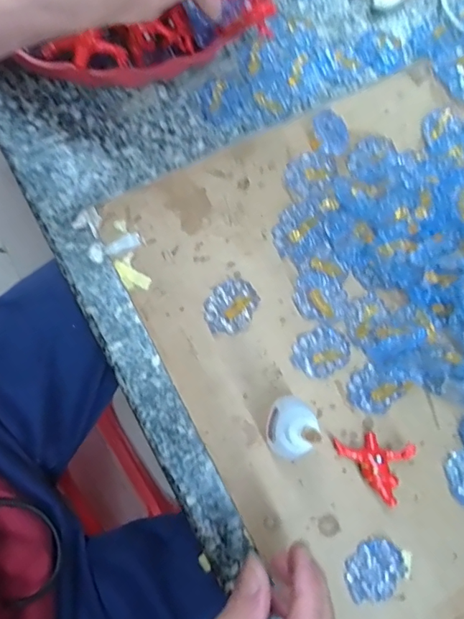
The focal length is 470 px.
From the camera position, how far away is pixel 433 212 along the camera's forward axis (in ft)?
1.019

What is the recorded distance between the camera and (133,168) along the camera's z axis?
0.332 m

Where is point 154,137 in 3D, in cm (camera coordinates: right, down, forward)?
(-5.6, -12.4, 33.8)

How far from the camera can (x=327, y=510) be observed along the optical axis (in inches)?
11.69

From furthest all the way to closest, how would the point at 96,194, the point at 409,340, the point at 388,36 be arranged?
the point at 388,36, the point at 96,194, the point at 409,340

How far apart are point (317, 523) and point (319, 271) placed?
0.160 m

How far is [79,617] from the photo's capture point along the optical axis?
38.9 centimetres

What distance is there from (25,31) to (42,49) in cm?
9.3

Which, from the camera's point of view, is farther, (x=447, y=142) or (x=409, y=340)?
(x=447, y=142)

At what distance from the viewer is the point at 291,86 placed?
349 mm

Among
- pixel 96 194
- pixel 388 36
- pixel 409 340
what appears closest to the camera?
pixel 409 340

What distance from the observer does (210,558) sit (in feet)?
0.953

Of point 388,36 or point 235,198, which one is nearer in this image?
point 235,198

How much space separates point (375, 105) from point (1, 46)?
257mm

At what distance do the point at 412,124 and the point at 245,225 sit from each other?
6.05 inches

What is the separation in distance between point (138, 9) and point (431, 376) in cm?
26.6

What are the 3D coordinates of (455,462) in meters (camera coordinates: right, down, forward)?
(0.144, 0.099, 0.304)

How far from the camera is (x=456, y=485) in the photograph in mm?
301

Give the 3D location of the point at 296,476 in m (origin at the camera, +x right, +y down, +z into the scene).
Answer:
(0.041, 0.107, 0.301)

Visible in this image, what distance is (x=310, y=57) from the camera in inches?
14.19

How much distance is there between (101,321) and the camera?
30.9 centimetres

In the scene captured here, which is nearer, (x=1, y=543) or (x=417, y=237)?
(x=417, y=237)

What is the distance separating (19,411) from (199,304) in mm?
223
